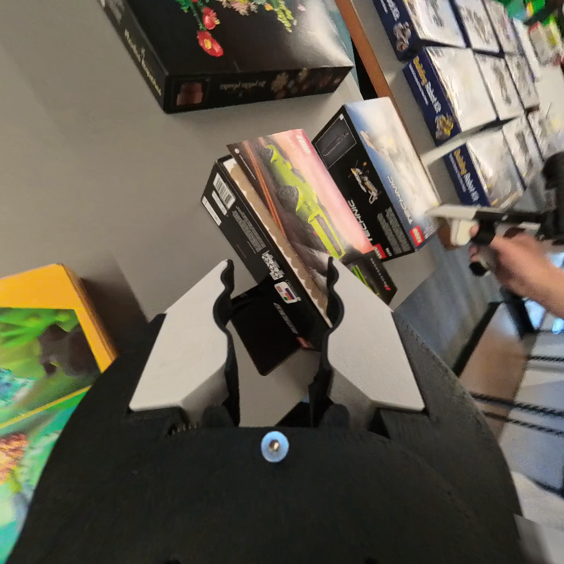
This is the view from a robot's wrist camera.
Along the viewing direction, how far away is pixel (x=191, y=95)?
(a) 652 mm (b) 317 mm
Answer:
b
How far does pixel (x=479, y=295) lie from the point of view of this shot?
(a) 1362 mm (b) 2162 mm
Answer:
b
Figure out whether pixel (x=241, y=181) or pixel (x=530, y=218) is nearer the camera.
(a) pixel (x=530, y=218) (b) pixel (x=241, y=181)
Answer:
b
